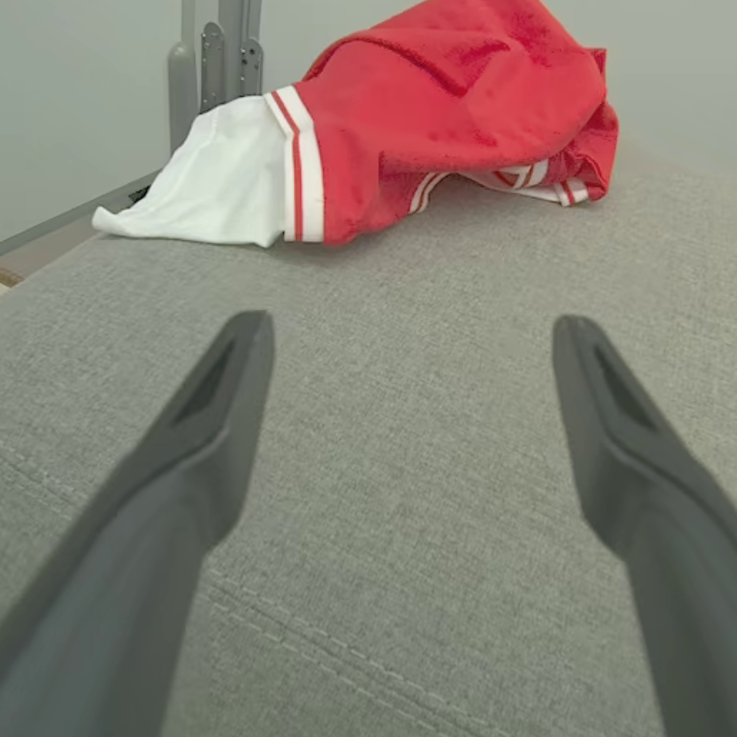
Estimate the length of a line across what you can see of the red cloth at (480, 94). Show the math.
Real size ≈ 18.7 cm
Endpoints: (285, 127), (603, 74)
Apparent size = sqrt((603 - 285)^2 + (127 - 74)^2) = 322 px
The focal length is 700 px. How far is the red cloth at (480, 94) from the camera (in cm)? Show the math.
Distance = focal length * real size / apparent size = 700 * 18.7 / 322 = 40.7 cm
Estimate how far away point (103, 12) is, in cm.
75.5
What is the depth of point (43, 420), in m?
0.257
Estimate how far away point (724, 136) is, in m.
0.818
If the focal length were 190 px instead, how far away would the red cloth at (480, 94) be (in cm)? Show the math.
Distance = focal length * real size / apparent size = 190 * 18.7 / 322 = 11.0 cm
